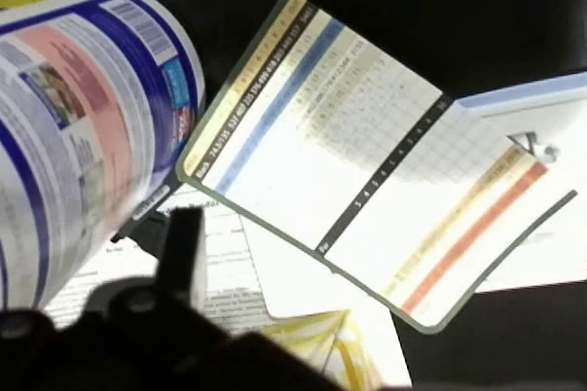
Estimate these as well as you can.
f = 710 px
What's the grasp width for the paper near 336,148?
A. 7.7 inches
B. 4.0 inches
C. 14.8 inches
B
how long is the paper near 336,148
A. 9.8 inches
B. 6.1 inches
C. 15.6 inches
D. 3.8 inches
B
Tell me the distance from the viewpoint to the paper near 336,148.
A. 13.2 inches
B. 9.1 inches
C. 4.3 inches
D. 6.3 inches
A
